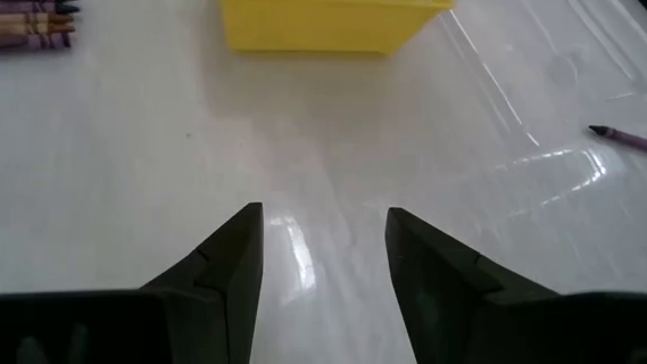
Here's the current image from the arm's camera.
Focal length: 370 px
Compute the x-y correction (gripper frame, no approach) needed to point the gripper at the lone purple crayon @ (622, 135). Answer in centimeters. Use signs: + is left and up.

(-25.6, -2.9)

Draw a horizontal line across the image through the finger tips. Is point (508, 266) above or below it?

below

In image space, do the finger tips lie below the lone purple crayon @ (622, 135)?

yes

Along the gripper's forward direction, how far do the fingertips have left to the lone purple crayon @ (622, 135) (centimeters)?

19.1

